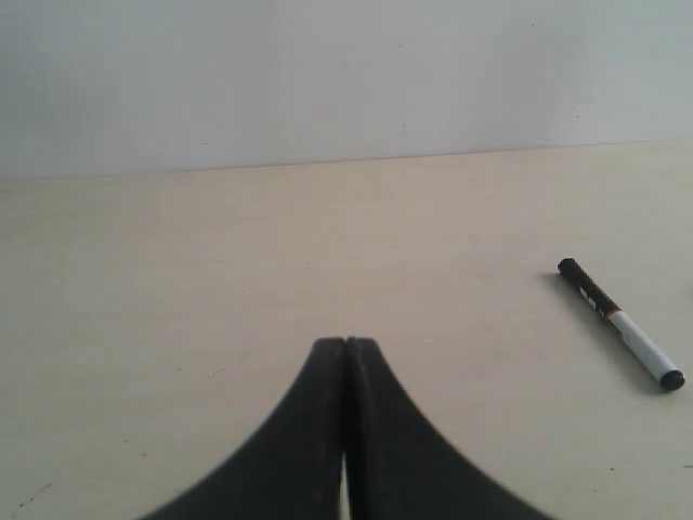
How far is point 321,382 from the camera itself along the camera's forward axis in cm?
9.4

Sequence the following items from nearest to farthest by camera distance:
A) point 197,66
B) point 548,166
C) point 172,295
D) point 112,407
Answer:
point 112,407 < point 172,295 < point 197,66 < point 548,166

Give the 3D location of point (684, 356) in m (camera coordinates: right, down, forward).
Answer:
(0.246, 0.088, 0.390)

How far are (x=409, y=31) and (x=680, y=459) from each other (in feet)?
1.600

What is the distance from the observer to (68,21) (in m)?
0.551

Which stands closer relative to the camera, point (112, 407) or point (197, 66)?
point (112, 407)

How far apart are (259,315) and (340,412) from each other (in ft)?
1.135

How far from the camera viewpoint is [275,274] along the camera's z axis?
47.7cm

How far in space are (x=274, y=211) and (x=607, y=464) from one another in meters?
0.384

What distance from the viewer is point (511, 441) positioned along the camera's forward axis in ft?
1.077

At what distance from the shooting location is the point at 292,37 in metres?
0.596

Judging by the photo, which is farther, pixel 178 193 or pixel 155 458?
pixel 178 193

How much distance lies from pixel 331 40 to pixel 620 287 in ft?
1.288

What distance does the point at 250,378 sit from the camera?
0.371m

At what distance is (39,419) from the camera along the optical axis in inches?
13.43

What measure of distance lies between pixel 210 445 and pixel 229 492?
0.943 feet

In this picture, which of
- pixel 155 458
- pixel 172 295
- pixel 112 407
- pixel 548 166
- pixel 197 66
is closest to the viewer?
pixel 155 458

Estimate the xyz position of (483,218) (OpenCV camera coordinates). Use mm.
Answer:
(148, -19, 568)

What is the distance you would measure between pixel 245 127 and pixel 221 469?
0.609m

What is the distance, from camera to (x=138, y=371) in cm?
37.6

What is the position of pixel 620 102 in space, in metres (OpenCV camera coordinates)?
(0.366, -0.177, 0.713)

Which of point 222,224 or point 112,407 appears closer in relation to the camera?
point 112,407

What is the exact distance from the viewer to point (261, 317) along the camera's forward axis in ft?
1.397
